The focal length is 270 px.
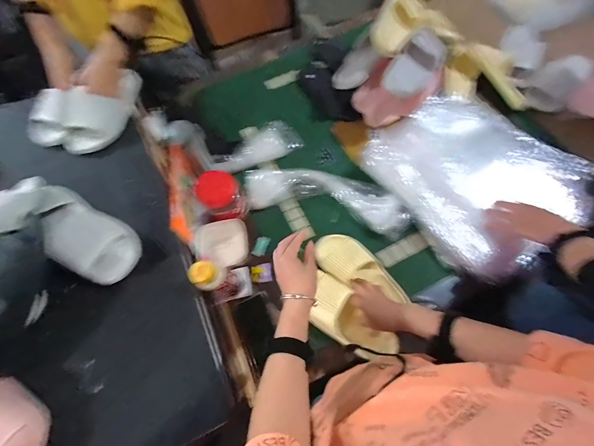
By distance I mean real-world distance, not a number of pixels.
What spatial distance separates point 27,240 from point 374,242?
2.308 feet

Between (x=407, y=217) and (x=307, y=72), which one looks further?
(x=307, y=72)

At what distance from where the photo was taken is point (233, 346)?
0.588 metres

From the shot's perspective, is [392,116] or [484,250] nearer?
[484,250]

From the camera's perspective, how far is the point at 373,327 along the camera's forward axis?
51.8 cm

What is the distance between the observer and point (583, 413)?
0.205 metres

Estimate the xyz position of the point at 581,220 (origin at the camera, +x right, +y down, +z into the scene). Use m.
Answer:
(0.650, -0.005, 0.620)

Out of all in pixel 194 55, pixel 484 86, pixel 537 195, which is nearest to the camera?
pixel 537 195

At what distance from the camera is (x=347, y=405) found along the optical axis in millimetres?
380

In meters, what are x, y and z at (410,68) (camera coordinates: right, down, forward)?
(0.285, -0.387, 0.682)

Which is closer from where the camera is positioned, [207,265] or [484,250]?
[207,265]

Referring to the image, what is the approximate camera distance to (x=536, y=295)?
1.711 feet

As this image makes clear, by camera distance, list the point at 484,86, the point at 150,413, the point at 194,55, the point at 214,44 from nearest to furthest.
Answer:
the point at 150,413
the point at 484,86
the point at 194,55
the point at 214,44

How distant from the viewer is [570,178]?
651 mm

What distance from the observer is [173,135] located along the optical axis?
54.8 centimetres

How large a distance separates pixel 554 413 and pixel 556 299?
403mm

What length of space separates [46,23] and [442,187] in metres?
1.026

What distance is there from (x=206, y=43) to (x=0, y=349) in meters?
1.263

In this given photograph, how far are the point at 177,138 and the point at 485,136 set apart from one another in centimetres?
75.2

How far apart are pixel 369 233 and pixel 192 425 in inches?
22.07

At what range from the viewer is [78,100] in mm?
633

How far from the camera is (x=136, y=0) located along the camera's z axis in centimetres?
60.9

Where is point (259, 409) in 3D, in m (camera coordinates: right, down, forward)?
(-0.042, 0.210, 0.305)
